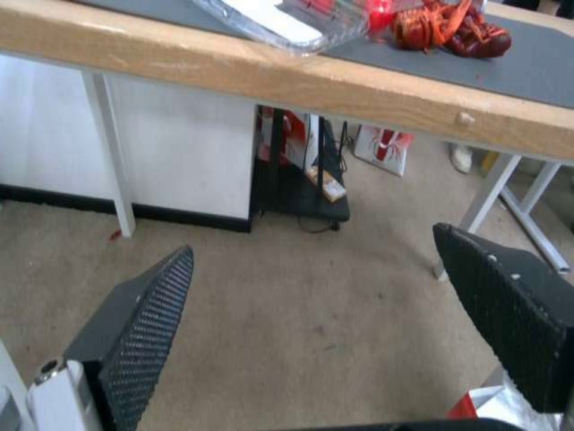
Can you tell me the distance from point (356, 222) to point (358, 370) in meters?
0.549

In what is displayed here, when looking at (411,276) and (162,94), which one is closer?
(162,94)

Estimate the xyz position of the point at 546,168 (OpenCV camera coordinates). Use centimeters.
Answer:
(130.6, -20.6, 146.4)

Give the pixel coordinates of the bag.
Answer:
(482,410)

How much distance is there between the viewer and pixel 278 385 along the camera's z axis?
80.6 cm

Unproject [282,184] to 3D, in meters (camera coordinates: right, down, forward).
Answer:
(-0.029, -0.119, 1.242)

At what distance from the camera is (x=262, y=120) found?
1.179m

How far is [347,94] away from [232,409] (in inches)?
28.22

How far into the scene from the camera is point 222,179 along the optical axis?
102.7cm

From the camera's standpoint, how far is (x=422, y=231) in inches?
52.87

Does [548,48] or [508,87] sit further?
[548,48]

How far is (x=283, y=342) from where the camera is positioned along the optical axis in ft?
2.920

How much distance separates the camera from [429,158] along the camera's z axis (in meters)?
1.802

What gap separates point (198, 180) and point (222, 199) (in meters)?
0.101

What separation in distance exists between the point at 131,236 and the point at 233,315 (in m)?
0.452

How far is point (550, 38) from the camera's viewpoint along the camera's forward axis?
461mm

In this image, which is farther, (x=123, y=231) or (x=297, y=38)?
(x=123, y=231)

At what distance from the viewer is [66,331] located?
80.1 centimetres
